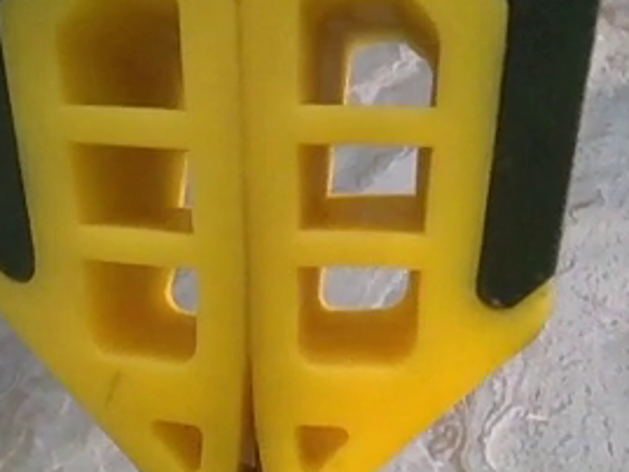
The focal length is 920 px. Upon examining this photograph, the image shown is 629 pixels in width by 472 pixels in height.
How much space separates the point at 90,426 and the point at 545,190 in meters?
0.241

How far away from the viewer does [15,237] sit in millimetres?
82

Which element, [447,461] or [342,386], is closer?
[342,386]

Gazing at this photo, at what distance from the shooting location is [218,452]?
0.089 meters

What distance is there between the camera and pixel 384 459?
0.088 m

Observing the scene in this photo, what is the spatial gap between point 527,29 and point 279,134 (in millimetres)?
20

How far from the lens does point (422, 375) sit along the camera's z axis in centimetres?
8.4

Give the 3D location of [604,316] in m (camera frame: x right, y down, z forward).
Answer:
(0.096, 0.027, 0.321)

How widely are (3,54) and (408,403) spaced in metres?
0.047

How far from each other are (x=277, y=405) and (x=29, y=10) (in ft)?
0.137

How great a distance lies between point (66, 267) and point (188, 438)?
22 mm

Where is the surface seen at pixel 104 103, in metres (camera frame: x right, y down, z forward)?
(-0.019, -0.012, 0.081)

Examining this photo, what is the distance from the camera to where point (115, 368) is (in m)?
0.086

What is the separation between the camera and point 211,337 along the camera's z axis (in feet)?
0.276

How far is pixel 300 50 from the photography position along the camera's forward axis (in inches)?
2.87

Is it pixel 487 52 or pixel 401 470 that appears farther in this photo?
pixel 401 470

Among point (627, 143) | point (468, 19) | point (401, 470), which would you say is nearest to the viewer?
point (468, 19)

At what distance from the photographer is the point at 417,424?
0.087 m

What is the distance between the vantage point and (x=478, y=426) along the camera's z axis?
289 millimetres

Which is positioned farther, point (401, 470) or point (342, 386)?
point (401, 470)

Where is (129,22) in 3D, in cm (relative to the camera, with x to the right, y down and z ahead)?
(-1.6, -1.9, 7.9)

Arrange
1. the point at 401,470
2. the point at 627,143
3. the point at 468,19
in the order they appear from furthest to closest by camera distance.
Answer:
the point at 627,143 → the point at 401,470 → the point at 468,19

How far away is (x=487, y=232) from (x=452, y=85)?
1.3 centimetres
